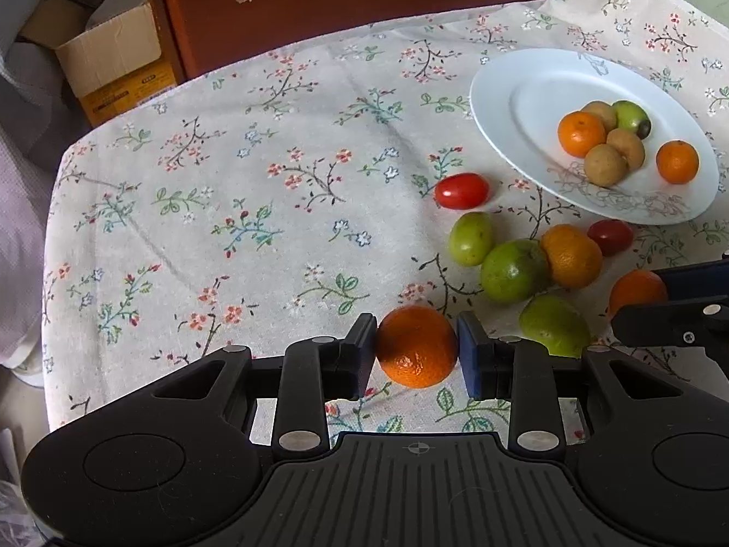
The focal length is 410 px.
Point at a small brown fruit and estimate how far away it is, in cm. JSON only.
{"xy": [605, 164], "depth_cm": 23.1}
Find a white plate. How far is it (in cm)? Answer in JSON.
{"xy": [523, 92], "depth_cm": 30.4}
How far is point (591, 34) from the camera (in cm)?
40.1
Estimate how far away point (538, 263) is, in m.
0.183
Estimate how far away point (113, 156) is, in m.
0.250
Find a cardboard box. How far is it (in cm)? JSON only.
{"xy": [114, 67], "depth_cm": 33.3}
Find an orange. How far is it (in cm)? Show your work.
Location: (417, 348)
Edge pixels: (416, 305), (416, 388)
Size in pixels = 388 − 305 = 83 px
Physical size ≈ 3.0 cm
Depth = focal length × physical size / size in pixels = 410 × 3.0 / 83 = 14.8 cm
